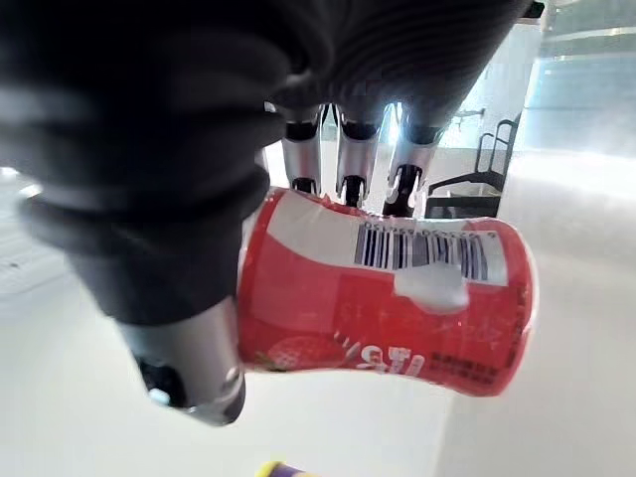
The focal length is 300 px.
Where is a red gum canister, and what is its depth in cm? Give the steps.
Pixel: (350, 288)
Edges: (376, 371), (397, 218)
Size in pixels = sqrt((397 - 376)**2 + (371 - 218)**2) = 154 px
Real size ~ 5.0 cm
Depth = focal length * real size / size in pixels = 300 * 5.0 / 154 = 9.7 cm
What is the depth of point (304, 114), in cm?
11.4
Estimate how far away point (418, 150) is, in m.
0.132
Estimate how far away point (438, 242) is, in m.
0.097
